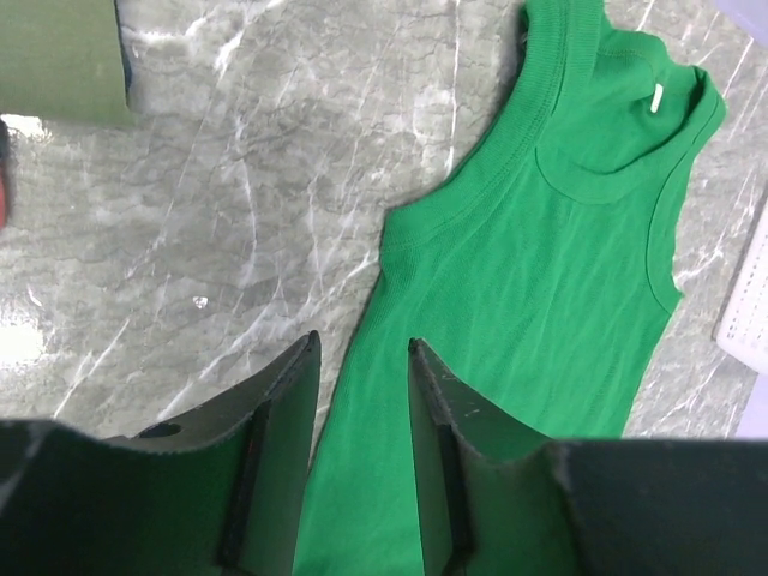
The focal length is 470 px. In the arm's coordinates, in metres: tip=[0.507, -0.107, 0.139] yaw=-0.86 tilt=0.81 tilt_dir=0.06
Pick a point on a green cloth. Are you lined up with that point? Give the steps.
Green cloth: at (529, 269)
Where the gripper would land if lowered straight down: (251, 273)
Error right in the image ≈ 0.207 m
Error up in the image ≈ -0.020 m
Image right, in the arm's axes = (cos(yaw), sin(yaw)) = (cos(-0.86), sin(-0.86)) = (0.652, -0.758)
Image up, in the arm's axes = (-sin(yaw), cos(yaw)) = (0.758, 0.652)
Move = error right × image right + error up × image up = 0.207 × (0.652, -0.758) + (-0.020) × (0.758, 0.652) = (0.120, -0.170) m
Target = tip + move = (0.507, -0.107) + (0.120, -0.170) = (0.627, -0.277) m
Distance to move = √(0.120² + (-0.170)²) = 0.208 m
Lined up (within 0.02 m)? 0.208 ≥ 0.02, so no
